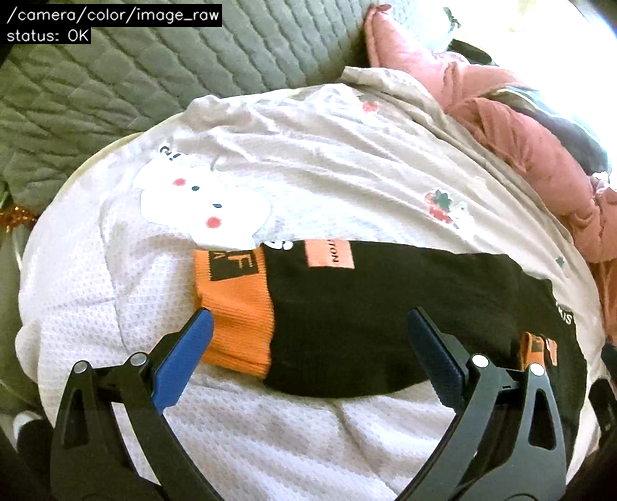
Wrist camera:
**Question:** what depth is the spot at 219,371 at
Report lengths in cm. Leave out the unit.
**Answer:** 12

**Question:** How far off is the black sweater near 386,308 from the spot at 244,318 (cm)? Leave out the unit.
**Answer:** 10

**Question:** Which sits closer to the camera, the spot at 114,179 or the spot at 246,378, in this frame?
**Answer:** spot at 246,378

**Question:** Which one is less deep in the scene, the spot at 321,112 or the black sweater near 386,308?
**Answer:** black sweater near 386,308

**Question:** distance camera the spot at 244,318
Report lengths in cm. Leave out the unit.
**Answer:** 13

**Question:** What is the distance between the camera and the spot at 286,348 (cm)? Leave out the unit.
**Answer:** 13

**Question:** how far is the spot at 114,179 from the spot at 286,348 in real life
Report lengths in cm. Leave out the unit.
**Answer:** 22

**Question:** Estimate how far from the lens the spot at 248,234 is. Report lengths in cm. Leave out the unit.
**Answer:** 18

